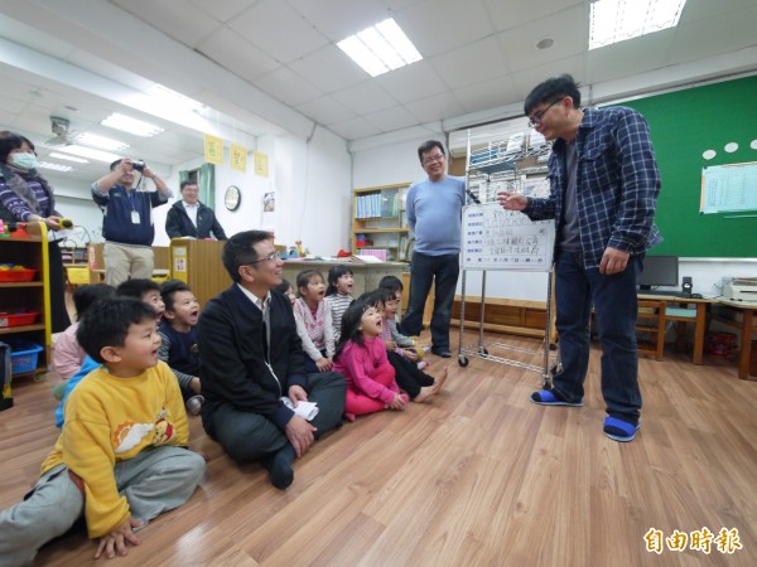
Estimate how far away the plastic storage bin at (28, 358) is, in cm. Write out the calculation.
Endpoints: (18, 339), (18, 376)
Actual size: about 19.6 cm
Size in the image = 376 - 339 = 37 px
Focal length: about 310 px
Distance = focal length * actual size / size in the image = 310 * 19.6 / 37 = 164.2 cm
